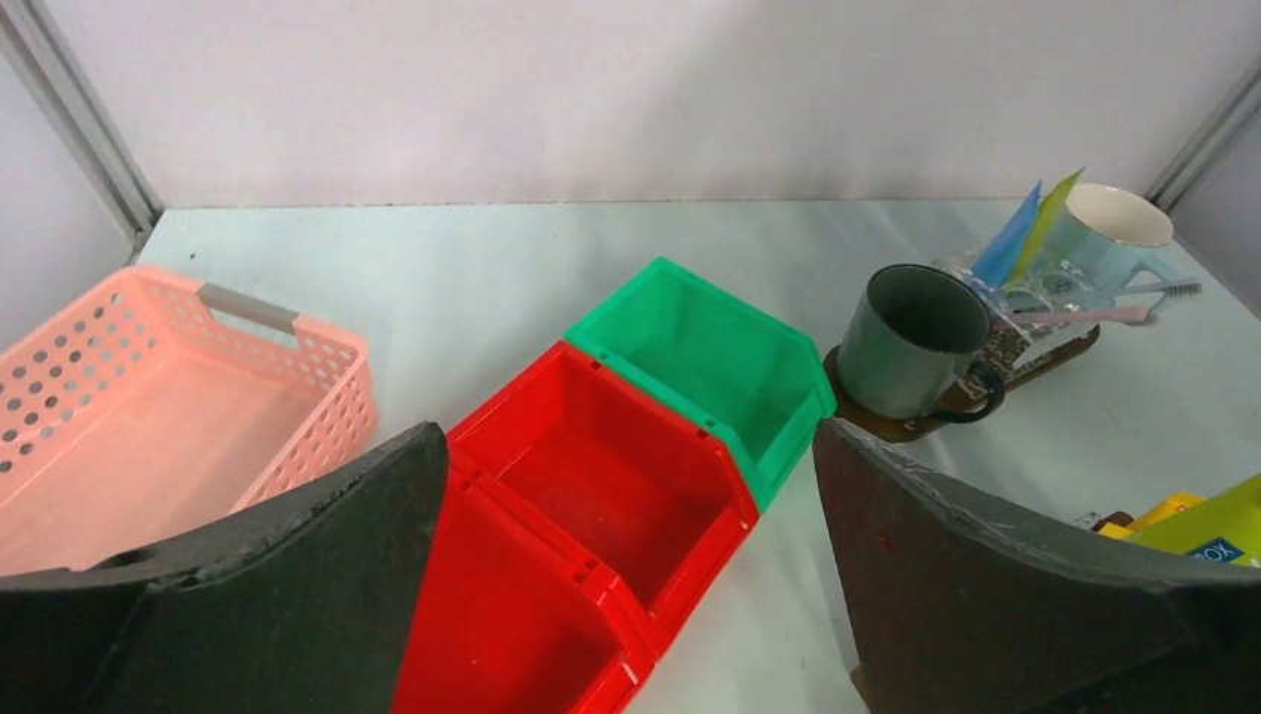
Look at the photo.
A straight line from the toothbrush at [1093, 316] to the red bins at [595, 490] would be 394 mm long.
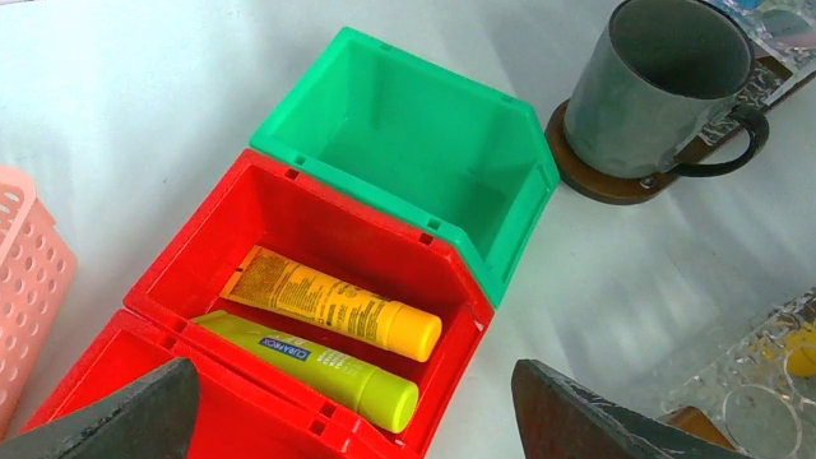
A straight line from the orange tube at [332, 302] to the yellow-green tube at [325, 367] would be 51 mm long.
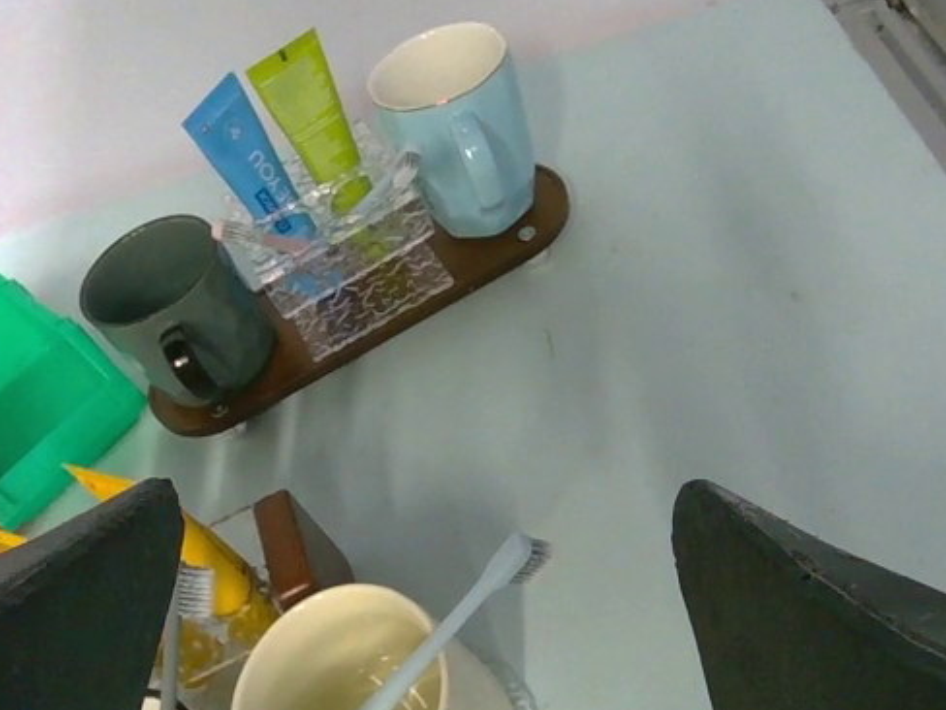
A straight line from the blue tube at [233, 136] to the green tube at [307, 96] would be 48 mm long.
